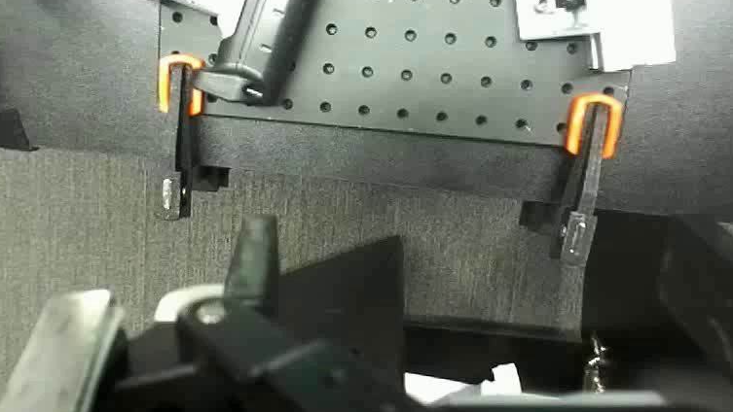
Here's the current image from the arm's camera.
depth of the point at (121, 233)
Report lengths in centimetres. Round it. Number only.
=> 134
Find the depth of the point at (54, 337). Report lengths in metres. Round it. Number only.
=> 0.11
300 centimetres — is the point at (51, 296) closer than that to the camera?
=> Yes.
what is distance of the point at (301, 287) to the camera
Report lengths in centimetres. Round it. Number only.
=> 115
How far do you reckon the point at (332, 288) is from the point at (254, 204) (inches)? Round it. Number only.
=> 11
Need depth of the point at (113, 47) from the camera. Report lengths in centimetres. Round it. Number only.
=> 46
